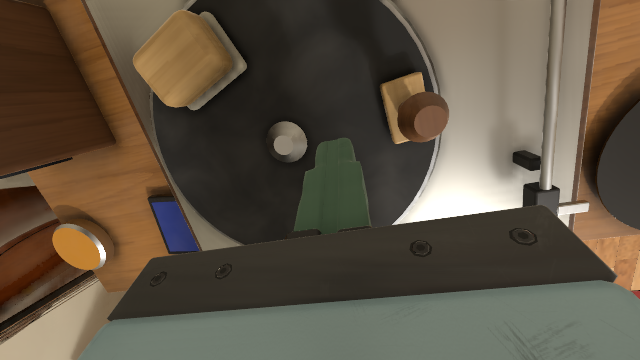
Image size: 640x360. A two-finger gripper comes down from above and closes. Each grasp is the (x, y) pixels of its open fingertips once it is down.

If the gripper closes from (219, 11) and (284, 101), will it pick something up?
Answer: No

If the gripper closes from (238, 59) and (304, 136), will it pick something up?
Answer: No

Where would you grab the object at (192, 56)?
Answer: [[154, 15], [240, 109]]

